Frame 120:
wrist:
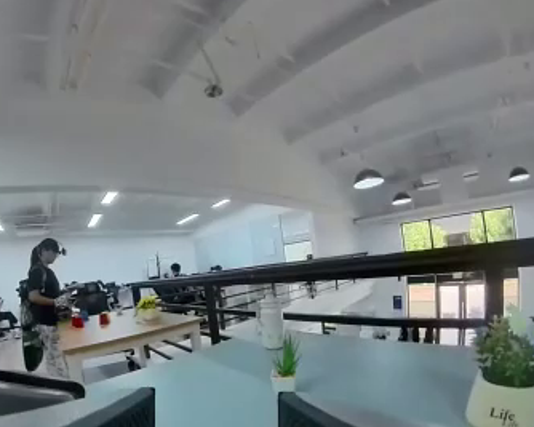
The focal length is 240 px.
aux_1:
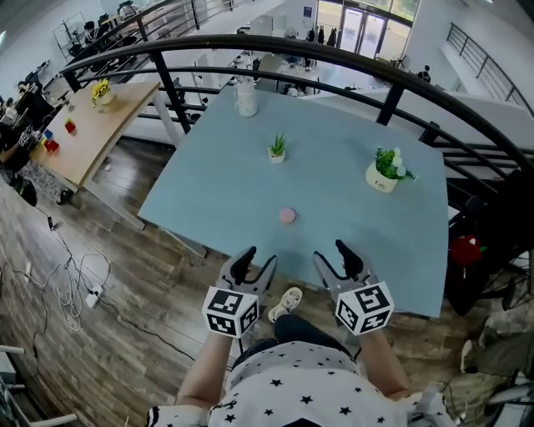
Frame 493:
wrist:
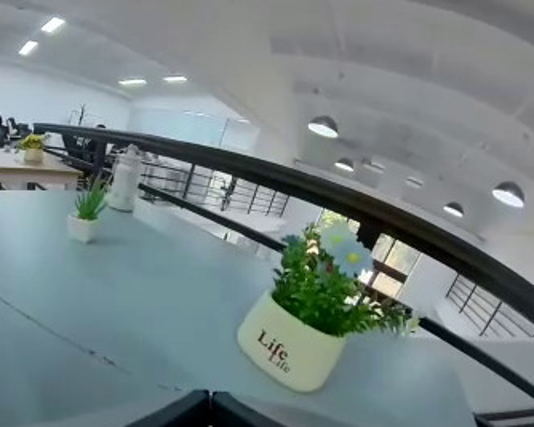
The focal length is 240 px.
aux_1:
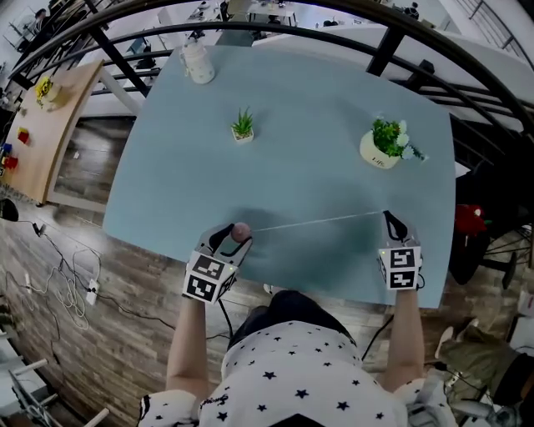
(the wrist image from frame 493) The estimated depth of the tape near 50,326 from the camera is 0.16 m.
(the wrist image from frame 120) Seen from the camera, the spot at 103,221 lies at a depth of 4.88 m.
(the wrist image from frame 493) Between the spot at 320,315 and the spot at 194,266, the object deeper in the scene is the spot at 194,266.
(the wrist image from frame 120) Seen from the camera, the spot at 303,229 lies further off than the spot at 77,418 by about 5.59 m.
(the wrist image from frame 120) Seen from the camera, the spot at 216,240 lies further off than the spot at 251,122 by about 1.20 m.
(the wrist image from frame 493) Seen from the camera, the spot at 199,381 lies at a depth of 0.19 m.
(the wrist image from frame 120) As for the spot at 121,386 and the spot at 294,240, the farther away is the spot at 294,240.
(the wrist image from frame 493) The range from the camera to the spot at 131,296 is 0.28 m.
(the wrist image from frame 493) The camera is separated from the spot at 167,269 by 0.39 m.
